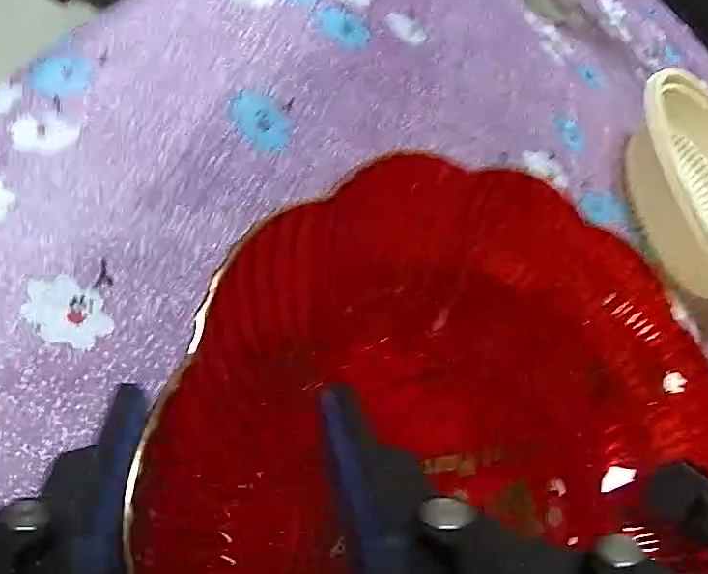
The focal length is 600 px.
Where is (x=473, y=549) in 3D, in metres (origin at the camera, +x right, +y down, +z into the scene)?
(0.018, 0.036, 0.077)

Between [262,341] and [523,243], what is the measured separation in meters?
0.089

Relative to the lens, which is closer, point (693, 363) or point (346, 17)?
point (693, 363)

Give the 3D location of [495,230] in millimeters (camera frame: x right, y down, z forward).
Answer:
(43, -16, 174)

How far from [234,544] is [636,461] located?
0.463 feet

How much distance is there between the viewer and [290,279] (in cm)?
13.7

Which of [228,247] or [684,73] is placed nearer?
[228,247]

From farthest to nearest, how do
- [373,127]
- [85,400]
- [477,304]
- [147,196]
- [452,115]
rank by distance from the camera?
[452,115]
[373,127]
[477,304]
[147,196]
[85,400]

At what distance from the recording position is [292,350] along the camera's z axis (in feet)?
0.480

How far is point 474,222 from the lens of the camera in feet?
0.560

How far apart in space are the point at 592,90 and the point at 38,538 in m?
0.379

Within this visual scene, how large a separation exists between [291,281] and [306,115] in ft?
0.276

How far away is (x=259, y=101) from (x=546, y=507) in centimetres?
16.5

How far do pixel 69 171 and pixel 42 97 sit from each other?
30 millimetres

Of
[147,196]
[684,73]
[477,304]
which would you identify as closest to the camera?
[147,196]

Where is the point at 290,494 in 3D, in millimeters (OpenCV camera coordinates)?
(-14, 51, 138)

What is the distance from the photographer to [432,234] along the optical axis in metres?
0.166

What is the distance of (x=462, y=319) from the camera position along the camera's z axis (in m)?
0.182

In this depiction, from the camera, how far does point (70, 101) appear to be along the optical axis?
6.08 inches

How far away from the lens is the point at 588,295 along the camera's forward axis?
18.8 cm

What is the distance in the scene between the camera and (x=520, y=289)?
0.185m

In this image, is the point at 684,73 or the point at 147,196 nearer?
the point at 147,196

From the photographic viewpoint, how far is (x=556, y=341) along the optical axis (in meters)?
0.191
